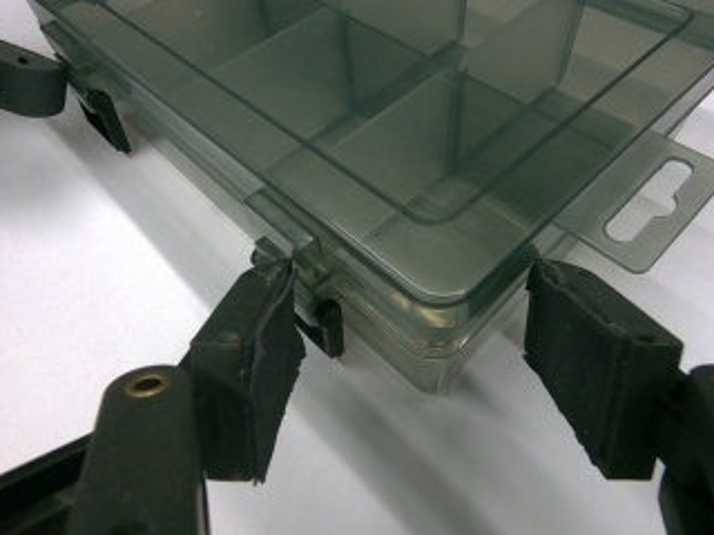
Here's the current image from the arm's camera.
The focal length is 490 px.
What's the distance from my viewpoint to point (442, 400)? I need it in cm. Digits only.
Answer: 12.2
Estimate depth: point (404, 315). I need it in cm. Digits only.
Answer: 8.0
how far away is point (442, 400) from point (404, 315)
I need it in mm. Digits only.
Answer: 51
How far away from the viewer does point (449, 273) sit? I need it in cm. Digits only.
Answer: 7.9
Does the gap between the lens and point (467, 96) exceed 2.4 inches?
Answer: Yes
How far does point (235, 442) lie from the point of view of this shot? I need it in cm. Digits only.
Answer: 6.8
